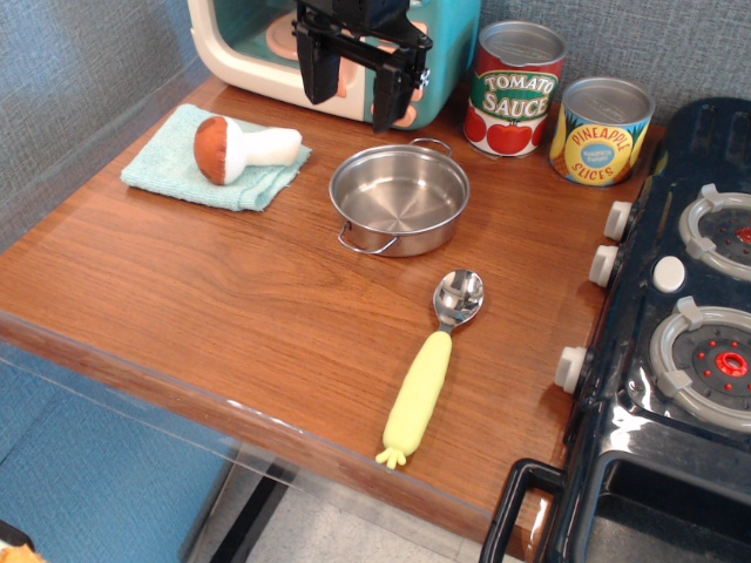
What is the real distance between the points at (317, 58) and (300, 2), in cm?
3.5
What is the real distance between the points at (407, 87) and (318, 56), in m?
0.066
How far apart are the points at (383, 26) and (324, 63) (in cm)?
5.9
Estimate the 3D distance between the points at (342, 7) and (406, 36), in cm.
4.2
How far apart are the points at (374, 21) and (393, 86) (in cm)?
3.9
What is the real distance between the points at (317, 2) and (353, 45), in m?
0.034
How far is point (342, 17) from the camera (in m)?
0.427
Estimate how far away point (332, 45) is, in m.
0.452
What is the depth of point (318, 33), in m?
0.454
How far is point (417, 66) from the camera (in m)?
0.424
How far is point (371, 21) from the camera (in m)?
0.421
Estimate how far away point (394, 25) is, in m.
0.429
